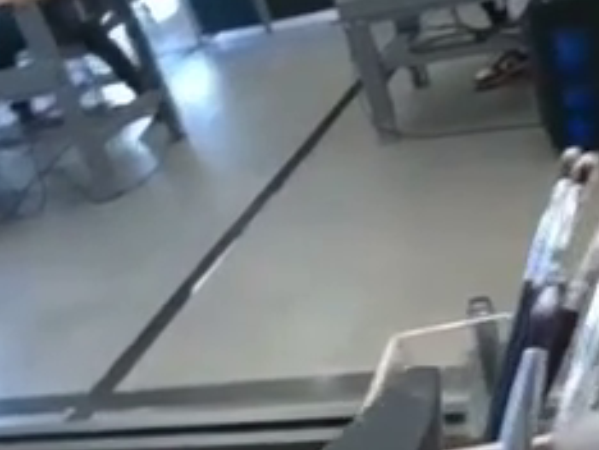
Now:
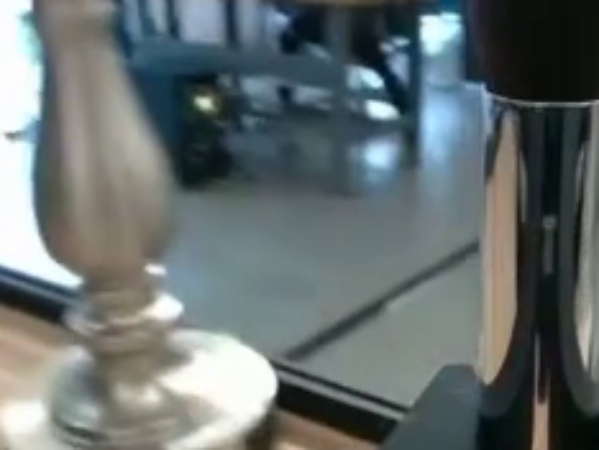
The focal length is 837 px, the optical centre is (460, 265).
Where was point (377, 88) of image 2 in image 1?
[105, 73]
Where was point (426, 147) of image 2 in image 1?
[183, 114]
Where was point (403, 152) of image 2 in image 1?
[164, 128]
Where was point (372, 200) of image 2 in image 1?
[146, 190]
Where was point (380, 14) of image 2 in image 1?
out of view
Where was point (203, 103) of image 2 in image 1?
out of view
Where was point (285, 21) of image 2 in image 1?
out of view
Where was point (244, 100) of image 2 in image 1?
out of view
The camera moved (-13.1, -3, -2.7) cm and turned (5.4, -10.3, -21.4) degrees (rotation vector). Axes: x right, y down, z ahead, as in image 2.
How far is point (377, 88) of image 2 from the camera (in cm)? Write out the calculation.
In image 1: (105, 73)
Lens distortion: small
With the camera's turn undone = (105, 73) rotated by (-5.4, 10.3, 21.4) degrees = (346, 79)
Disparity in x = 346 − 377 = -31 px
Pixels from centre = 346 − 460 = -114 px
Depth = (focal length × move right − pixels from centre × move ahead) ÷ disparity = (837 × (-13.1) − (-114) × (-2.7)) ÷ (-31) = (-10964.7 − 307.8) ÷ (-31) = -11272.5 ÷ (-31) = 363.6 cm
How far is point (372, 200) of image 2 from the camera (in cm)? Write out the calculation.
In image 1: (146, 190)
Lens distortion: small
With the camera's turn undone = (146, 190) rotated by (-5.4, 10.3, 21.4) degrees = (339, 193)
Disparity in x = 339 − 372 = -33 px
Pixels from centre = 339 − 460 = -121 px
Depth = (focal length × move right − pixels from centre × move ahead) ÷ disparity = (837 × (-13.1) − (-121) × (-2.7)) ÷ (-33) = (-10964.7 − 326.7) ÷ (-33) = -11291.4 ÷ (-33) = 342.2 cm
